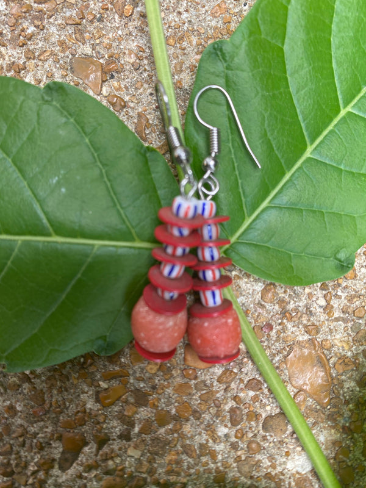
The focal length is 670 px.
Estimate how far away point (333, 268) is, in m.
0.145
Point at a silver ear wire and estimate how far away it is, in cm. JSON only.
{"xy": [175, 143], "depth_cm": 13.8}
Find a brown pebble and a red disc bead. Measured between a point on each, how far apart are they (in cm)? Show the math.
Brown pebble: pixel (310, 371), depth ≈ 15.7 cm
Red disc bead: pixel (179, 221), depth ≈ 12.4 cm
Offset across the image ≈ 4.6 cm
Depth offset = 15.7 − 12.4 = 3.3 cm
Distance = √(offset across the image² + depth offset²) = √(4.6² + 3.3²) = 5.7 cm
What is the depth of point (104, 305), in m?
0.138
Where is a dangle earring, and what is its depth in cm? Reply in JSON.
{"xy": [172, 257], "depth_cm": 12.6}
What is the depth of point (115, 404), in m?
0.150
